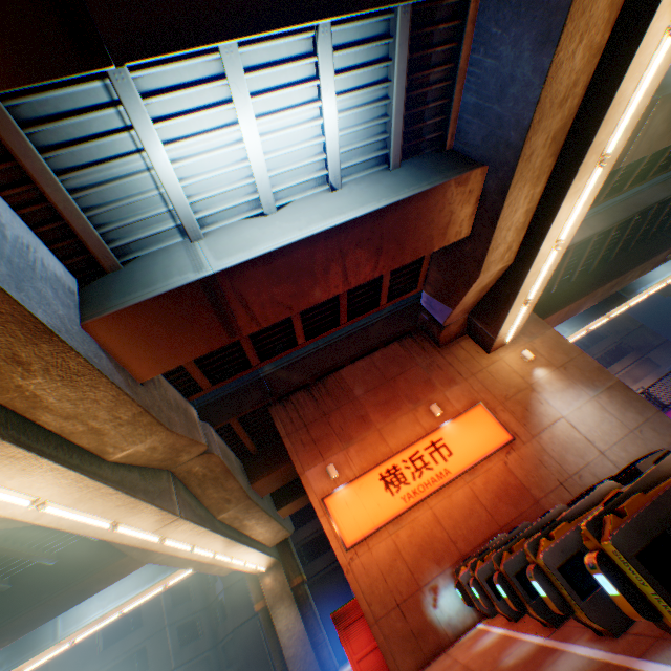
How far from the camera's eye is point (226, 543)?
14.1 m

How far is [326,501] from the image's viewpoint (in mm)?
10844

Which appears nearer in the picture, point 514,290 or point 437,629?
point 437,629

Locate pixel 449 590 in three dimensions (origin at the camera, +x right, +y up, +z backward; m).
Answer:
(3.18, -7.13, -9.38)

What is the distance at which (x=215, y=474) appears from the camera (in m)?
12.1

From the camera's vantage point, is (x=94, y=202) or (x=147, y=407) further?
(x=147, y=407)

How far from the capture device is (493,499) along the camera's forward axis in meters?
10.7

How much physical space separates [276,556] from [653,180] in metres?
33.0

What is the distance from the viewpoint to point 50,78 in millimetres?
3926

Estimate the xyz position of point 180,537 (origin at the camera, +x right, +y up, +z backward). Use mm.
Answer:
(-5182, -6763, -11242)

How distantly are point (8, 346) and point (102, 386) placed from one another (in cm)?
159

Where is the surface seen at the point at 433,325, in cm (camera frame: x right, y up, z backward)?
(415, 42, -1420)

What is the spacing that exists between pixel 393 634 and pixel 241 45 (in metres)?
13.7

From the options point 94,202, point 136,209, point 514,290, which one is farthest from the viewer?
point 514,290

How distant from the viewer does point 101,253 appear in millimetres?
6621

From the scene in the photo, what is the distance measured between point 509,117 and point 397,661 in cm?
1336

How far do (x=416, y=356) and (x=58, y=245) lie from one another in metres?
12.0

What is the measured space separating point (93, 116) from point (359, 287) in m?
8.41

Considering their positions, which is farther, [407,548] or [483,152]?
[407,548]

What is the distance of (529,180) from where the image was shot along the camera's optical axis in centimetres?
837

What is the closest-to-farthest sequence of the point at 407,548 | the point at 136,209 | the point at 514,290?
the point at 136,209, the point at 407,548, the point at 514,290

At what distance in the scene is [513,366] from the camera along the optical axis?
13562mm

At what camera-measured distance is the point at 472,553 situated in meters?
9.86
